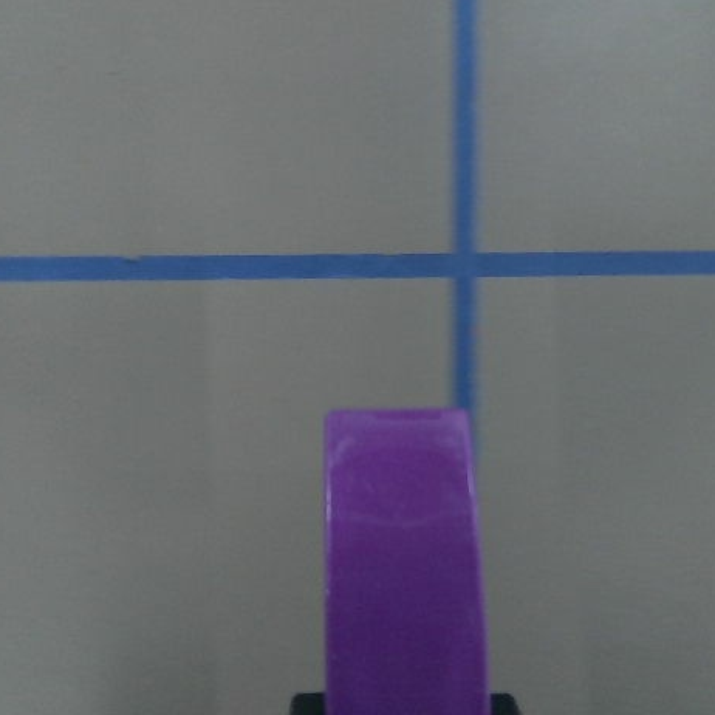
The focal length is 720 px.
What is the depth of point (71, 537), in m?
0.28
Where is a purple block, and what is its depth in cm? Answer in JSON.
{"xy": [406, 646], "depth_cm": 14.5}
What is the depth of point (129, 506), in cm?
28.0
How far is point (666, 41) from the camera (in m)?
0.31
